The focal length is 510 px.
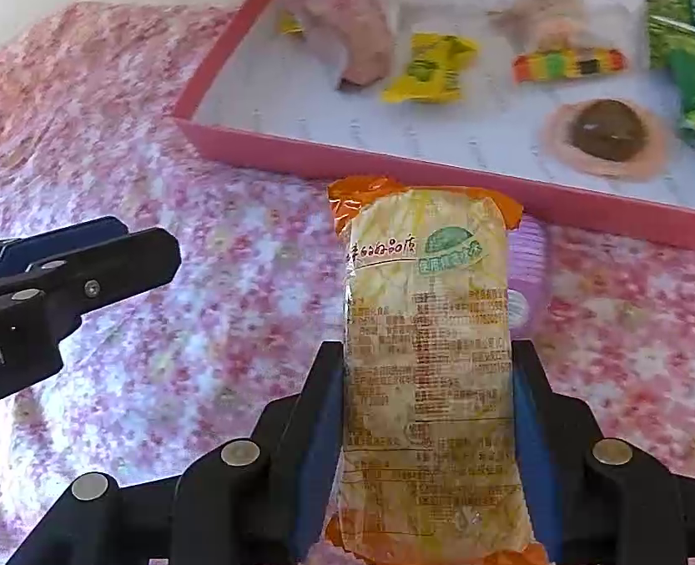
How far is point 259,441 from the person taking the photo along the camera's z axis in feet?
0.286

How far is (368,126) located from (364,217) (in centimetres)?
10.2

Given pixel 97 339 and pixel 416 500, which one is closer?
pixel 416 500

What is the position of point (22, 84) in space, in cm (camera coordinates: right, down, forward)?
(-26.4, -14.2, 32.4)

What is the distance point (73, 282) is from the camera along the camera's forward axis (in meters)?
0.129

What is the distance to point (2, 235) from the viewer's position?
0.893ft

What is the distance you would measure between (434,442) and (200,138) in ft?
0.557

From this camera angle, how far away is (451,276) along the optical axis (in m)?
0.112

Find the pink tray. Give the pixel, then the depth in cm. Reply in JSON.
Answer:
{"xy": [596, 209], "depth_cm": 14.6}

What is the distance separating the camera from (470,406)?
0.103 metres

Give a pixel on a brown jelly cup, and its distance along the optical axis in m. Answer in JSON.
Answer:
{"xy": [605, 131], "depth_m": 0.166}

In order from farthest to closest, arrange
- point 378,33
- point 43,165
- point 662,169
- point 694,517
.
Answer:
point 43,165, point 378,33, point 662,169, point 694,517

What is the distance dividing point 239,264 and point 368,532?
13.3 centimetres

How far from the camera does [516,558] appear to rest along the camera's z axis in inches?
3.79

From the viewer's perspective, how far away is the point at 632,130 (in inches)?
6.34

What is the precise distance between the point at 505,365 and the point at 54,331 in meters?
0.102

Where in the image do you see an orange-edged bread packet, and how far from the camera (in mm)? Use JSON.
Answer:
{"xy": [430, 348], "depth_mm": 109}

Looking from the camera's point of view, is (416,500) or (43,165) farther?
(43,165)

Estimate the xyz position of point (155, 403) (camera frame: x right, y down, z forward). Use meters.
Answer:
(-0.079, 0.050, 0.195)

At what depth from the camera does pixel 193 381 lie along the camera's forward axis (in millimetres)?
195
